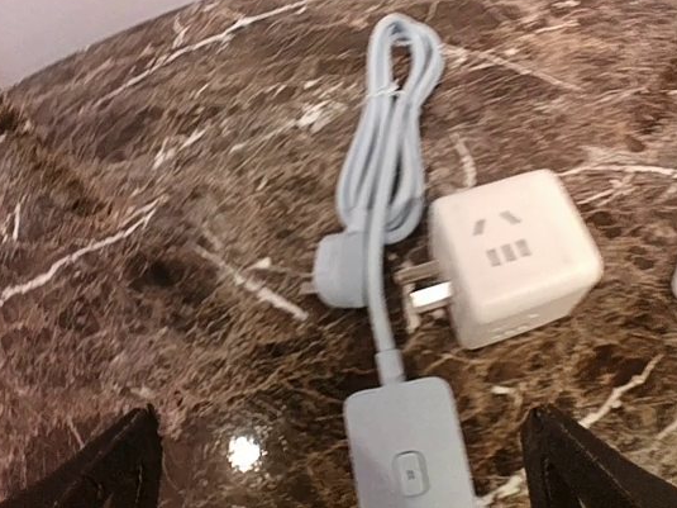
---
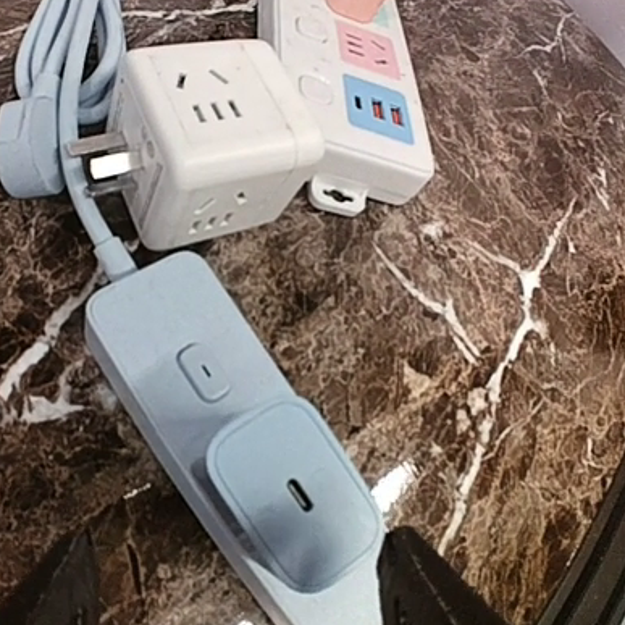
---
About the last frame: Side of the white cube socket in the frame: left.
